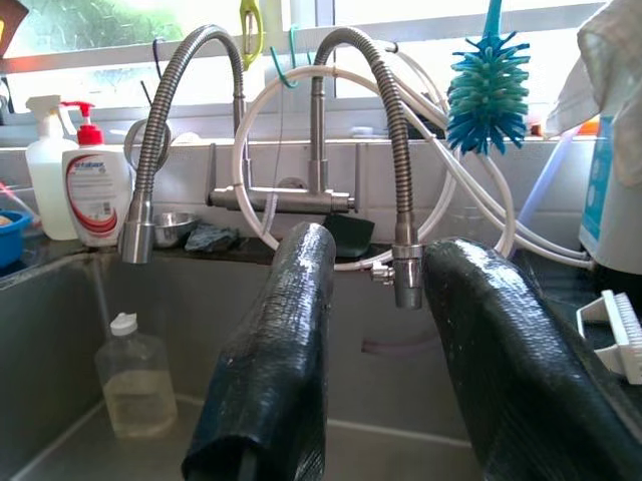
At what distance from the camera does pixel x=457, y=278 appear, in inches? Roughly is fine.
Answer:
3 inches
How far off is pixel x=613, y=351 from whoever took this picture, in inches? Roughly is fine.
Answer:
9 inches
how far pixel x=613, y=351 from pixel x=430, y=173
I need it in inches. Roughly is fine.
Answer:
11 inches
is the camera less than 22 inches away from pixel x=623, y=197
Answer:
Yes
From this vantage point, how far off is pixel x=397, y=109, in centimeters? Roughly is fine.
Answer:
32 centimeters
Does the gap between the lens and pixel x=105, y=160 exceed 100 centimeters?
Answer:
No
